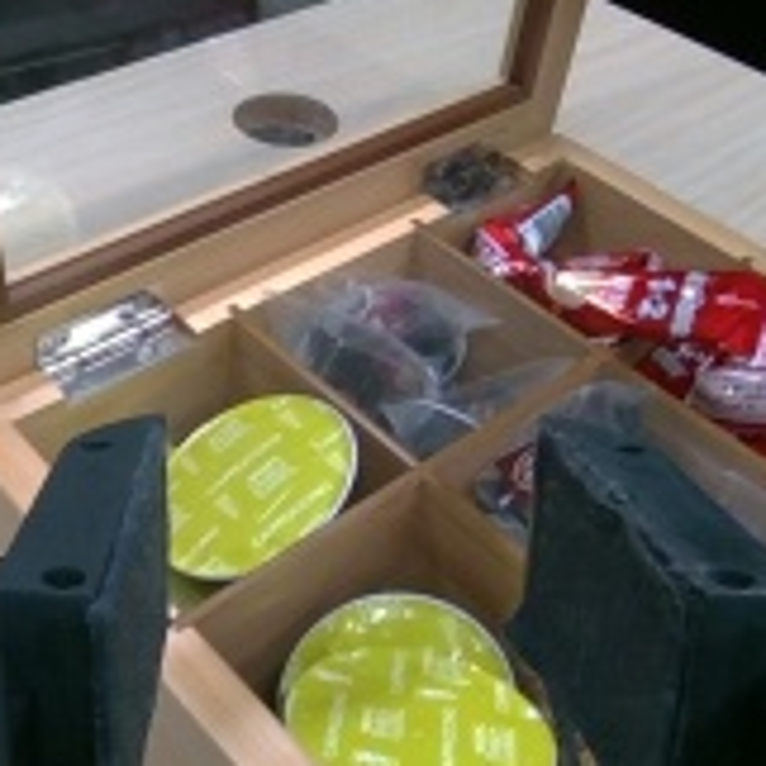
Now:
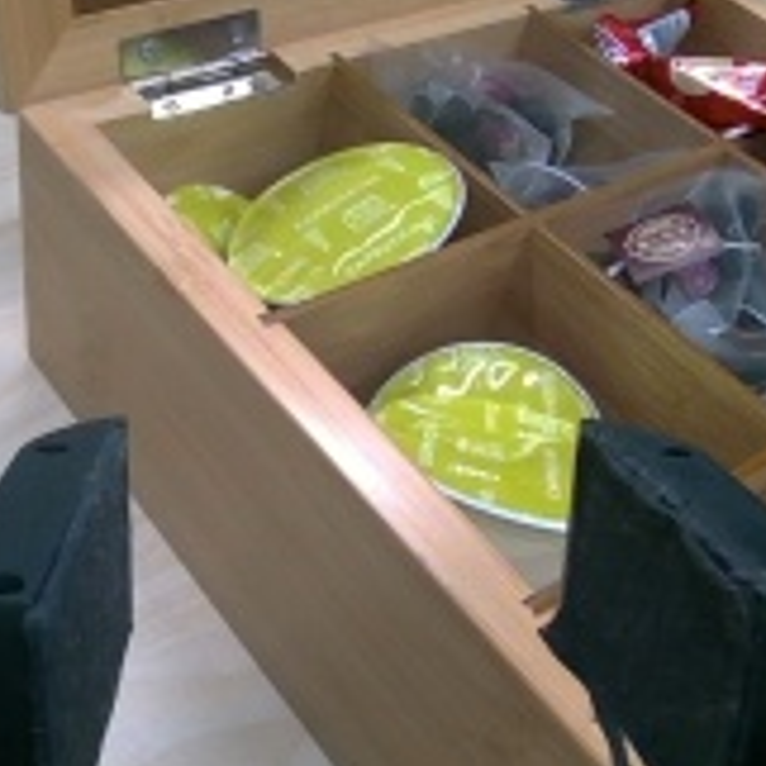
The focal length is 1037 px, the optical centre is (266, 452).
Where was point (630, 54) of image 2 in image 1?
[511, 262]
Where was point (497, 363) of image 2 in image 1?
[400, 613]
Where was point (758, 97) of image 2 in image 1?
[627, 310]
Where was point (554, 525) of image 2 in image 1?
out of view
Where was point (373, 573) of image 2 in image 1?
out of view
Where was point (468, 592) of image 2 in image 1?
out of view
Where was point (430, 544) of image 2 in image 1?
out of view
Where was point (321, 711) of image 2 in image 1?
out of view
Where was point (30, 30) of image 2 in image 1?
out of view
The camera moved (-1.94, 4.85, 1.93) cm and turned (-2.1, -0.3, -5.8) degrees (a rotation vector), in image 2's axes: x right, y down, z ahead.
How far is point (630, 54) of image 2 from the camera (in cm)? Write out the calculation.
Same point in image 1: (511, 262)
Lens distortion: small
Without the rotation = (511, 262) rotated by (2.1, 0.3, 5.8) degrees = (539, 249)
Parallax in y = 249 - 54 = 195 px
Pixels from centre = 249 - 452 = -203 px
Depth = (focal length × move down - pixels from centre × move ahead) / parallax = (1037 × 4.85 - (-203) × 1.93) / 195 = (5029.45 - (-391.79)) / 195 = 5421.24 / 195 = 27.8 cm
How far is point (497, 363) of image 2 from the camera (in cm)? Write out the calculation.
Same point in image 1: (400, 613)
Lens distortion: small
Without the rotation = (400, 613) rotated by (2.1, 0.3, 5.8) degrees = (390, 587)
Parallax in y = 587 - 363 = 224 px
Pixels from centre = 587 - 452 = 135 px
Depth = (focal length × move down - pixels from centre × move ahead) / parallax = (1037 × 4.85 - 135 × 1.93) / 224 = (5029.45 - 260.55) / 224 = 4768.9 / 224 = 21.3 cm
